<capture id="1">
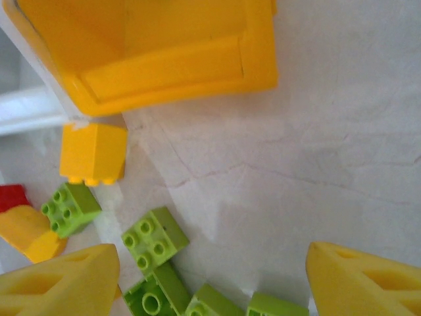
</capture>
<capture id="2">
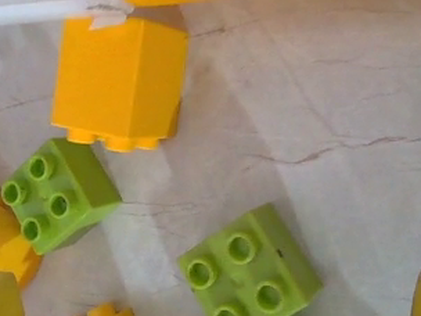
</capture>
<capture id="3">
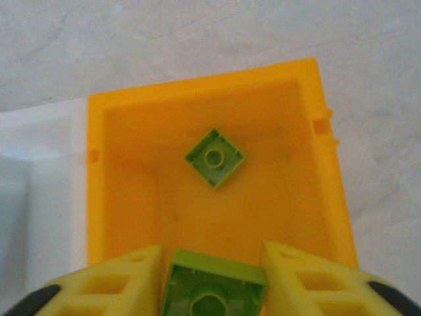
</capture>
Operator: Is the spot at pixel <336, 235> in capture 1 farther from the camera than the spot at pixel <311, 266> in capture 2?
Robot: No
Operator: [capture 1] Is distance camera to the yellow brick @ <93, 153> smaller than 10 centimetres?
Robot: No
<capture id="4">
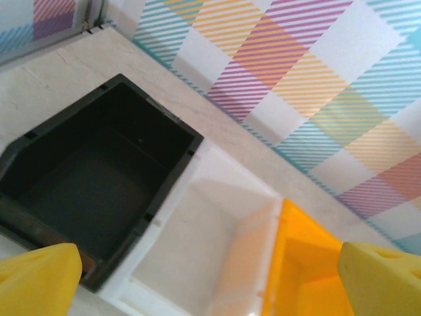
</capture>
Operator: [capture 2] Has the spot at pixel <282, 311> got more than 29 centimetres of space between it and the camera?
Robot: No
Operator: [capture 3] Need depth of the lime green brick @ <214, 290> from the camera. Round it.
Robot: 8 centimetres
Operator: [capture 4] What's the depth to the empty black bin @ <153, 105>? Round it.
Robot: 29 centimetres
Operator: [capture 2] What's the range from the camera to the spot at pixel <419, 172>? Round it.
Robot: 16 centimetres
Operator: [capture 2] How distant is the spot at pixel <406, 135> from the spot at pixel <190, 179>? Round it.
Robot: 8 centimetres
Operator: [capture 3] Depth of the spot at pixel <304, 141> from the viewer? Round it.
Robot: 13 centimetres
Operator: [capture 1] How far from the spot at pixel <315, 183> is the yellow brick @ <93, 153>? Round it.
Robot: 14 centimetres
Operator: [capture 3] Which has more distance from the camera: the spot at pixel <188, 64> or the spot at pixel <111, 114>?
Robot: The spot at pixel <188, 64>
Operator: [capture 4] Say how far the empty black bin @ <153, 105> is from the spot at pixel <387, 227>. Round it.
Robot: 56 centimetres
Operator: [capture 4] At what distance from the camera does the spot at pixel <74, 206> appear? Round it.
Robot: 26 centimetres
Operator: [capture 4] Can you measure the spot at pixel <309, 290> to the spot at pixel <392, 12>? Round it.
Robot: 38 centimetres
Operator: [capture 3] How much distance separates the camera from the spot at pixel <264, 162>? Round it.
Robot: 19 centimetres
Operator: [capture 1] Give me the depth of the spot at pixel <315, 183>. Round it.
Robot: 15 centimetres
